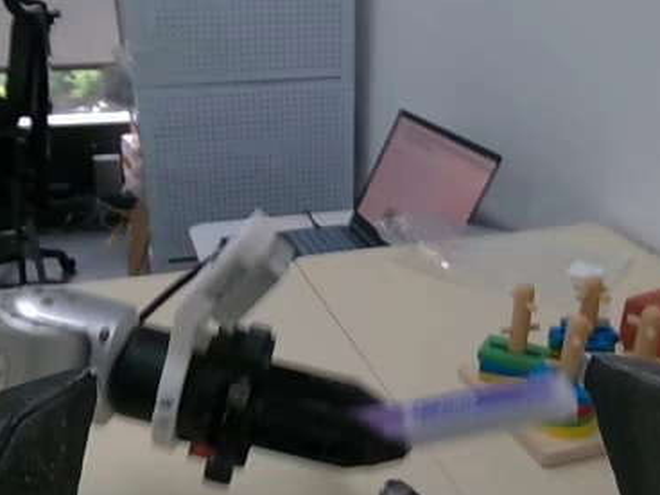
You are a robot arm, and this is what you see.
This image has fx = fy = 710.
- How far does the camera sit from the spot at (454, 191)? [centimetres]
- Approx. 105.3 centimetres.
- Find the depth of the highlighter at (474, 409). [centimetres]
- Approx. 32.4 centimetres.
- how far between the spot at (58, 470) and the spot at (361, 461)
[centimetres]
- Approx. 25.2 centimetres.
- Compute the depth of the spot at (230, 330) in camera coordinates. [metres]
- Approx. 0.311 metres.
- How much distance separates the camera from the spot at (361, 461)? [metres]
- Approx. 0.319 metres.
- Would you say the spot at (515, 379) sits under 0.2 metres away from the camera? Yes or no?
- No.
